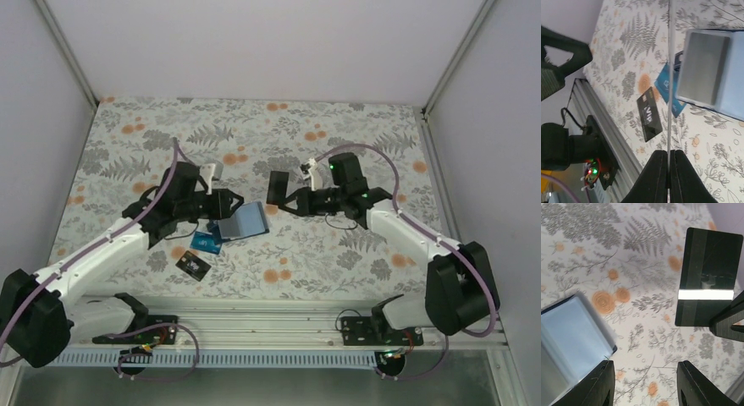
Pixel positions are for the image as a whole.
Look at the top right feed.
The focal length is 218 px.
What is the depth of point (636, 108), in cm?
41.7
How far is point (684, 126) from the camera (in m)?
0.312
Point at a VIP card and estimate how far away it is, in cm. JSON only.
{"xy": [650, 119], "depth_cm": 37.7}
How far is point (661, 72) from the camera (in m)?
0.370
